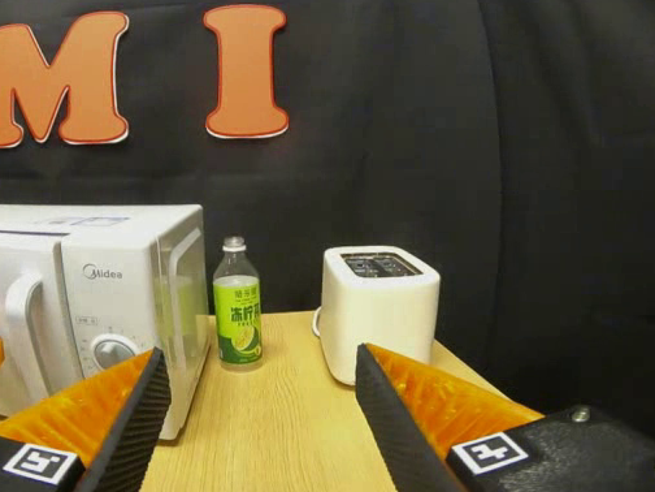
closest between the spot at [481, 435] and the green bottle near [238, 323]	The spot at [481, 435]
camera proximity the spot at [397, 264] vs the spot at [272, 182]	The spot at [397, 264]
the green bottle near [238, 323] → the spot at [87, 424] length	45.3 cm
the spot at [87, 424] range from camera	9.4 cm
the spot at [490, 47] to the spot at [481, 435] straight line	93.2 cm
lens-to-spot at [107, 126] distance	67.7 cm
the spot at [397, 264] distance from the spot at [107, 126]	60.0 cm
